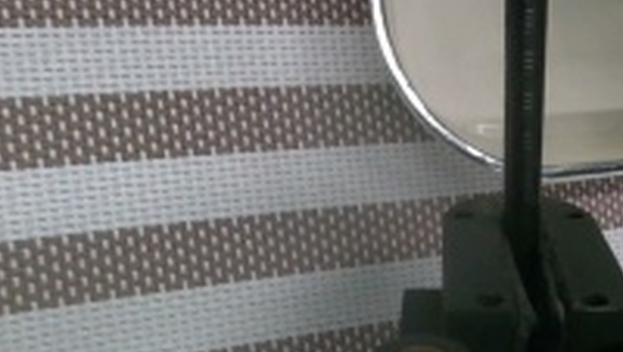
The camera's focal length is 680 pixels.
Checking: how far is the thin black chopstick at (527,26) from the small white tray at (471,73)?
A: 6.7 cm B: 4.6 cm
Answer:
B
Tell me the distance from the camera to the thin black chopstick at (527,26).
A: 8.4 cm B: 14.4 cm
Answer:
A
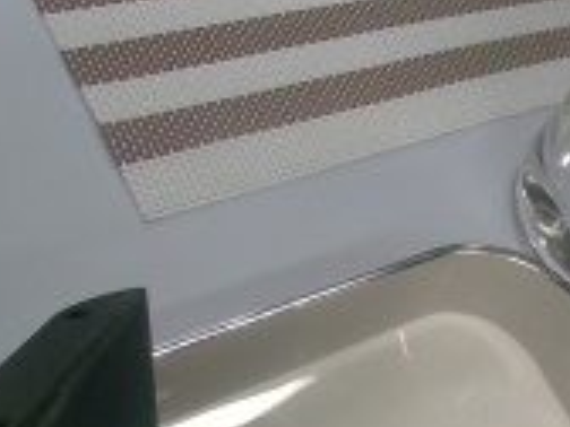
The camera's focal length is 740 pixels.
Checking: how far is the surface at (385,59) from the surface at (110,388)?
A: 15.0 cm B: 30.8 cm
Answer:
A
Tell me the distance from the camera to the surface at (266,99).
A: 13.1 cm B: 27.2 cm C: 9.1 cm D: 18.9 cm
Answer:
D
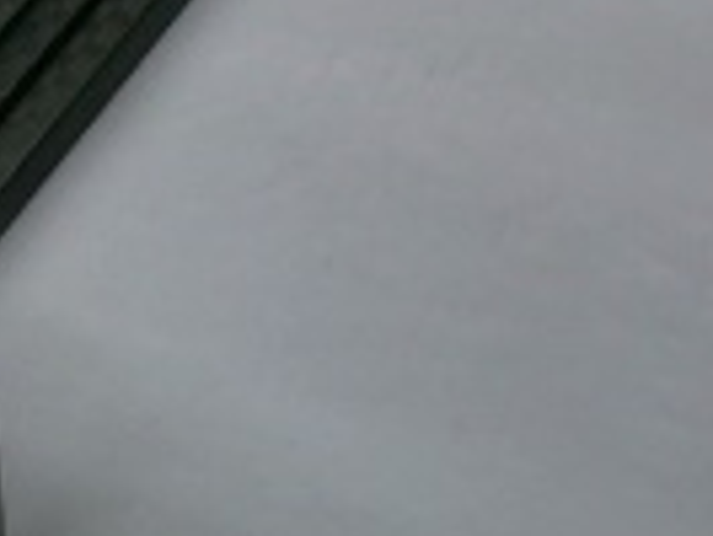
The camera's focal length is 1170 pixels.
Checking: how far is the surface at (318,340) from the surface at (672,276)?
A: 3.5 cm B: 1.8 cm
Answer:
A
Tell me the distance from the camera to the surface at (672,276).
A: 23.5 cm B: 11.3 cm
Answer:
B
